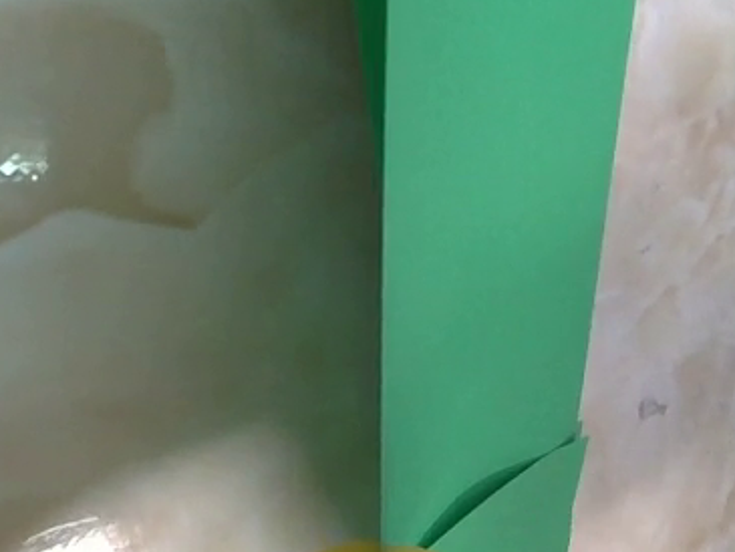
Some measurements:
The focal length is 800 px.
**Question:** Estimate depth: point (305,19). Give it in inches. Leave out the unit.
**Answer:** 4.2

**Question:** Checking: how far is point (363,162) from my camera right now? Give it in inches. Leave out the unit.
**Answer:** 4.7

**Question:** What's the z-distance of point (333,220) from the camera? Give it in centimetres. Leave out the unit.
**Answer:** 11.8

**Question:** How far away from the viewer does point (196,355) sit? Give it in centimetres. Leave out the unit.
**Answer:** 10.6

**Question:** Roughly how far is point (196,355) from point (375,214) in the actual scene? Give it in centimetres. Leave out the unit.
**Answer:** 3.6

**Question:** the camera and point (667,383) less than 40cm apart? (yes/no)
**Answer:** yes

